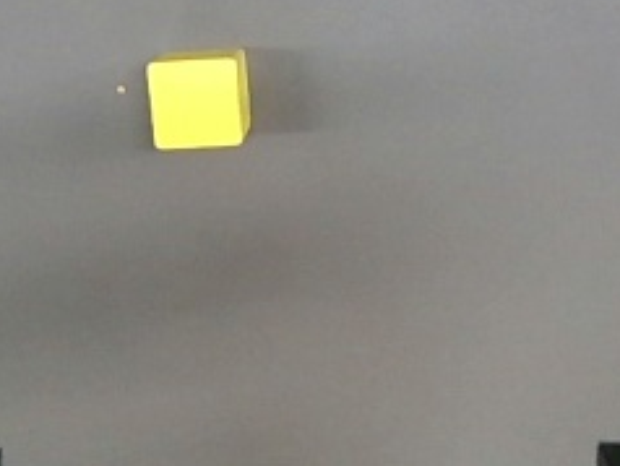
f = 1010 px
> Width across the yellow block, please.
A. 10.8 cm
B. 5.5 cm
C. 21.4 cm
B. 5.5 cm
